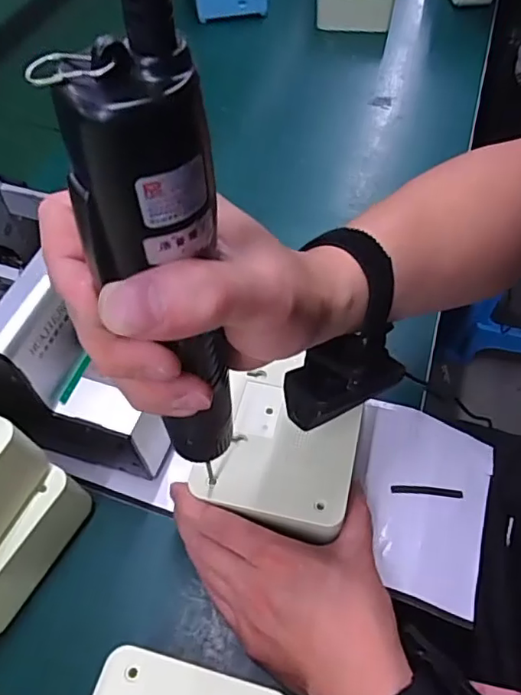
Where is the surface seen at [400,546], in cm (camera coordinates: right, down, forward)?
(10.1, 14.1, 37.2)

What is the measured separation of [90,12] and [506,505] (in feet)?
2.948

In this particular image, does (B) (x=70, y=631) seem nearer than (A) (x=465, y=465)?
Yes

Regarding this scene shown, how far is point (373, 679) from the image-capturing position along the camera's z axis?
281mm

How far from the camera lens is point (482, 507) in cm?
39.7

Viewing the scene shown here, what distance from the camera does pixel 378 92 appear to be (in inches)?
26.45

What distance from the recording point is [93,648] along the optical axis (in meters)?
0.369

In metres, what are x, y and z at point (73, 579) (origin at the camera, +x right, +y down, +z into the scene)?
(-0.128, 0.165, 0.390)

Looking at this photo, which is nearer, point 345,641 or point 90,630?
point 345,641

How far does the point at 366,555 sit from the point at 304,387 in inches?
5.03

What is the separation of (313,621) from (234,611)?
57mm

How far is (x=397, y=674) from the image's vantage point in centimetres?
28.2

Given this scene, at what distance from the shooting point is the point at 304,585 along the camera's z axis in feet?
1.000

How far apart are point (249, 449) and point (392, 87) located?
532 millimetres

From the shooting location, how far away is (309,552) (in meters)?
0.322

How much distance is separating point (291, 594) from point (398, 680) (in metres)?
0.071

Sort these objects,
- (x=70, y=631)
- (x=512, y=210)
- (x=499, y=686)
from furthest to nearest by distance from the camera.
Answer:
(x=499, y=686)
(x=70, y=631)
(x=512, y=210)

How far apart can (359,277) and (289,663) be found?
22.2cm

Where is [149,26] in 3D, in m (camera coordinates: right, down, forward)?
(-0.025, -0.076, 0.133)

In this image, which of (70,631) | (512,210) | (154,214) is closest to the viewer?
(154,214)

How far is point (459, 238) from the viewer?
1.052 feet

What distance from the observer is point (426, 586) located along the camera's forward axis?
0.361 meters

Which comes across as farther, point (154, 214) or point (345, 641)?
point (345, 641)
